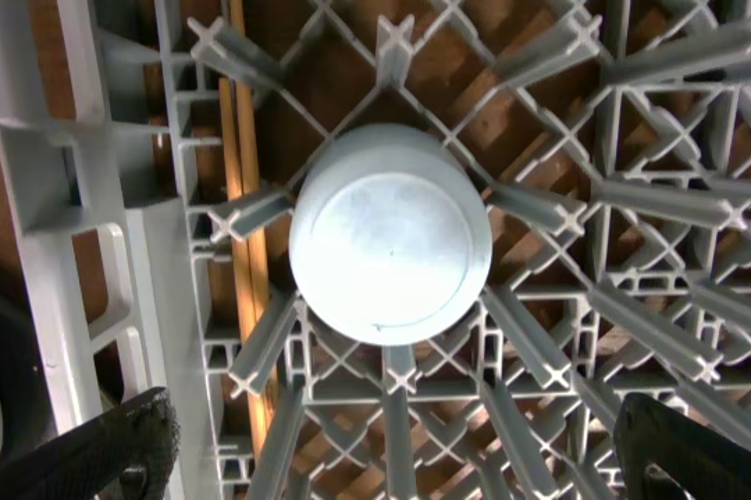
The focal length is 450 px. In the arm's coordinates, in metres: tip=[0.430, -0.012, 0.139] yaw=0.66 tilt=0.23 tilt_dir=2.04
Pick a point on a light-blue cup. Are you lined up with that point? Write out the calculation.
Light-blue cup: at (391, 232)
Spot straight below the gripper: (383, 340)
Gap right in the image ≈ 0.002 m
Gap up in the image ≈ 0.033 m
Image right, in the arm's axes = (cos(yaw), sin(yaw)) = (cos(0.66), sin(0.66)) = (0.790, 0.613)
Image up, in the arm's axes = (-sin(yaw), cos(yaw)) = (-0.613, 0.790)
Move = gap right × image right + gap up × image up = 0.002 × (0.790, 0.613) + 0.033 × (-0.613, 0.790) = (-0.019, 0.027) m
New position = tip + move = (0.430, -0.012) + (-0.019, 0.027) = (0.411, 0.015) m
Length of the move = √((-0.019)² + 0.027²) = 0.033 m
Lined up (within 0.02 m)? 0.033 ≥ 0.02, so no
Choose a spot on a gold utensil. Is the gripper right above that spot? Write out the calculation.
Gold utensil: at (246, 156)
Spot straight below the gripper: (383, 340)
Gap right in the image ≈ -0.060 m
Gap up in the image ≈ 0.054 m
Image right, in the arm's axes = (cos(yaw), sin(yaw)) = (cos(0.66), sin(0.66)) = (0.790, 0.613)
Image up, in the arm's axes = (-sin(yaw), cos(yaw)) = (-0.613, 0.790)
Move = gap right × image right + gap up × image up = -0.060 × (0.790, 0.613) + 0.054 × (-0.613, 0.790) = (-0.081, 0.006) m
New position = tip + move = (0.430, -0.012) + (-0.081, 0.006) = (0.349, -0.006) m
Length of the move = √((-0.081)² + 0.006²) = 0.081 m
Lined up (within 0.02 m)? 0.081 ≥ 0.02, so no
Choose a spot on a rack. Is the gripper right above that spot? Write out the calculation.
Rack: at (643, 209)
Spot straight below the gripper: (383, 340)
Gap right in the image ≈ 0.115 m
Gap up in the image ≈ 0.032 m
Image right, in the arm's axes = (cos(yaw), sin(yaw)) = (cos(0.66), sin(0.66)) = (0.790, 0.613)
Image up, in the arm's axes = (-sin(yaw), cos(yaw)) = (-0.613, 0.790)
Move = gap right × image right + gap up × image up = 0.115 × (0.790, 0.613) + 0.032 × (-0.613, 0.790) = (0.071, 0.096) m
New position = tip + move = (0.430, -0.012) + (0.071, 0.096) = (0.501, 0.084) m
Length of the move = √(0.071² + 0.096²) = 0.119 m
Lined up (within 0.02 m)? 0.119 ≥ 0.02, so no
